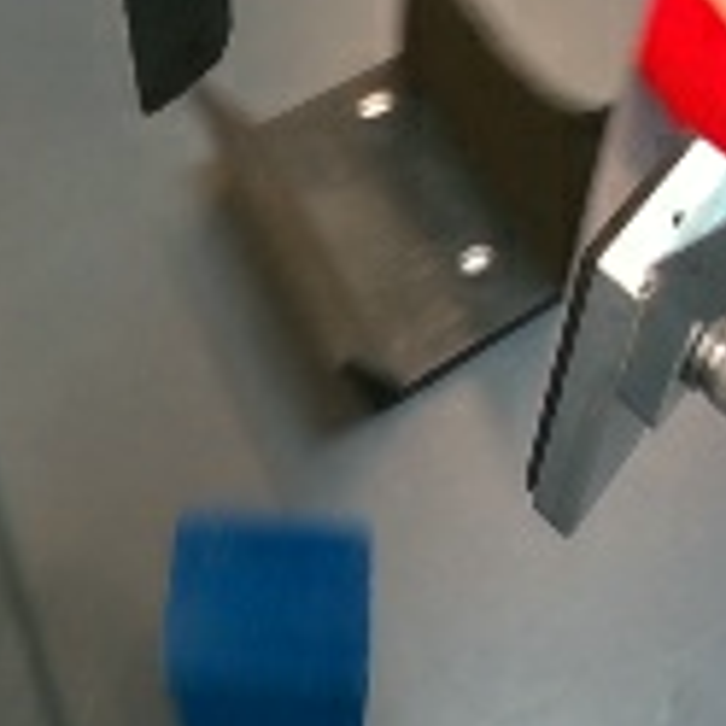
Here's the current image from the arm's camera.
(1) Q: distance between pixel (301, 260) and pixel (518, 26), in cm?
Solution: 17.2 centimeters
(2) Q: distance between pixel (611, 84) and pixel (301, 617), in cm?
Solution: 33.3 centimeters
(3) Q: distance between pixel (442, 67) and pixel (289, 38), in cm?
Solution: 8.6 centimeters
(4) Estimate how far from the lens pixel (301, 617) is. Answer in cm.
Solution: 13.9 centimeters
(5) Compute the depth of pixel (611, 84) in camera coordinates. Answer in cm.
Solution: 42.4 centimeters
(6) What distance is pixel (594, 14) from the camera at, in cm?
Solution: 44.6 centimeters
